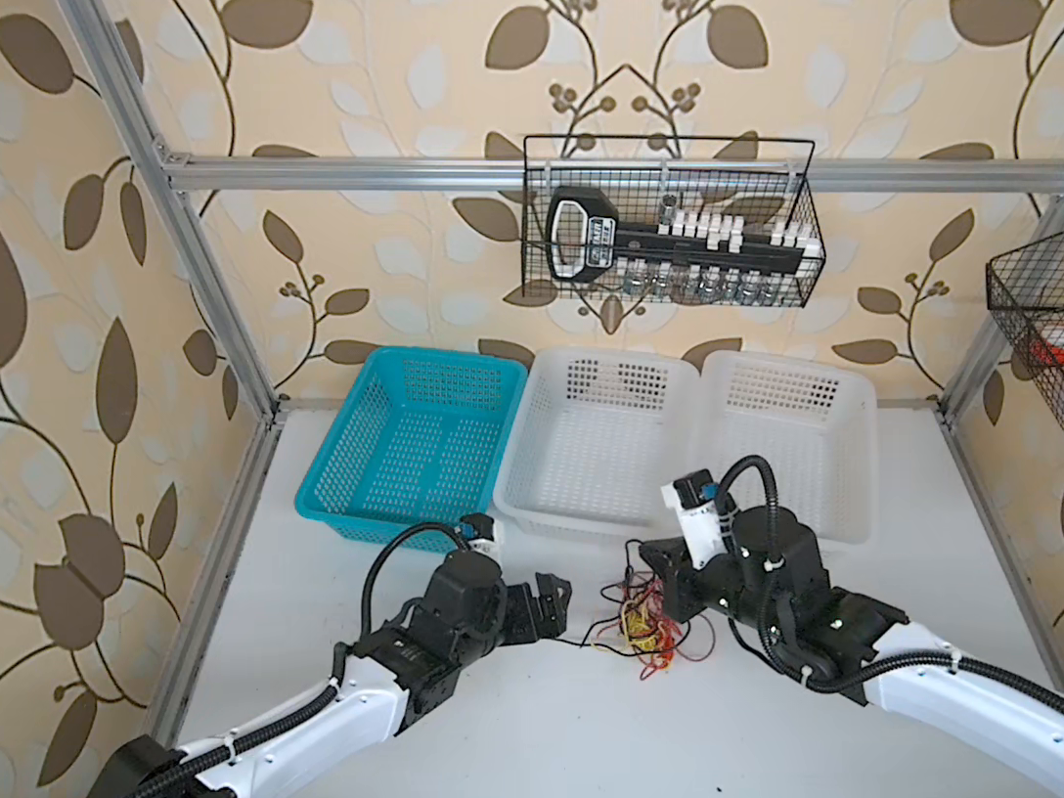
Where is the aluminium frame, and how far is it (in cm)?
(205, 255), 102.8 cm
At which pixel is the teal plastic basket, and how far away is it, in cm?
(422, 441), 117.6 cm
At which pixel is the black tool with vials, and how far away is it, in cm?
(697, 253), 83.8 cm
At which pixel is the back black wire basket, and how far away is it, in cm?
(607, 218), 83.1 cm
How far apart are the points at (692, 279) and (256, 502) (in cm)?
73.4
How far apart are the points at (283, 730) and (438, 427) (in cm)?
74.6
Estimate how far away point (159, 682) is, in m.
0.970
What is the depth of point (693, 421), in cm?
105.4
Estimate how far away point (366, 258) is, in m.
1.045
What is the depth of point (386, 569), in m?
0.788
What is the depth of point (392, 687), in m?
0.587
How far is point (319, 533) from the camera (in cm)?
102.9
